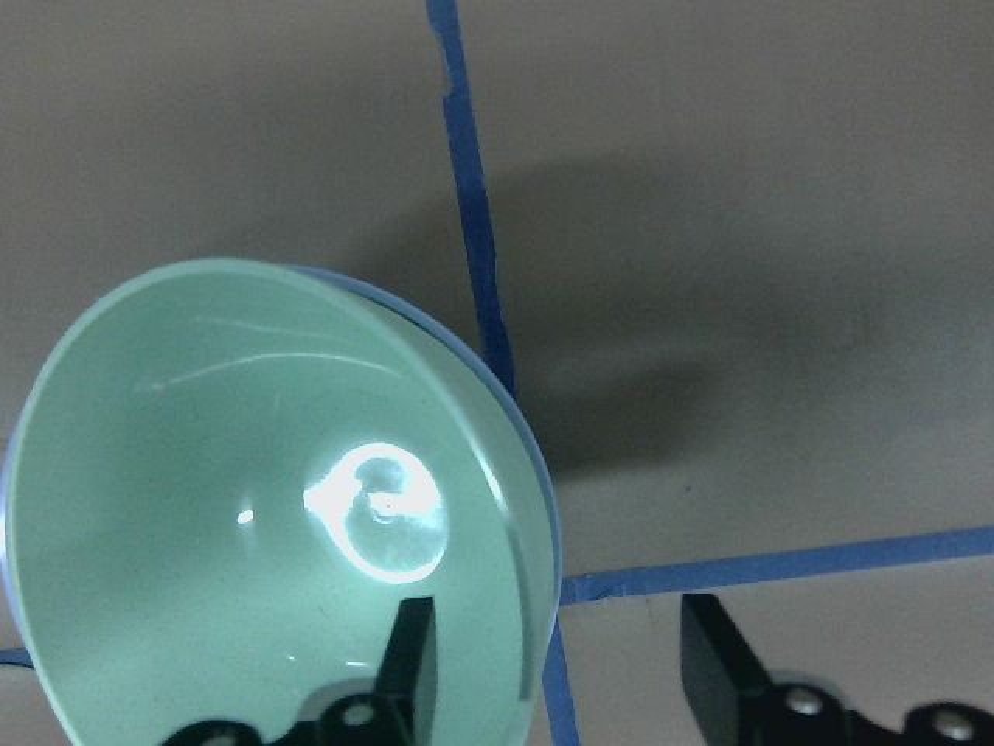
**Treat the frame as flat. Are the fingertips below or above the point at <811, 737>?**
In the frame, the fingertips are above the point at <811, 737>.

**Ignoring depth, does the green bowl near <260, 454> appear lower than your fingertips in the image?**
No.

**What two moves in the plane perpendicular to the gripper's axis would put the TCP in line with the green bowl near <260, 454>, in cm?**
Move the gripper 9.4 centimetres left and 2.2 centimetres up.

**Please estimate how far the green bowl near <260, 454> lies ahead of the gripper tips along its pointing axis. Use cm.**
8.4 centimetres or so.

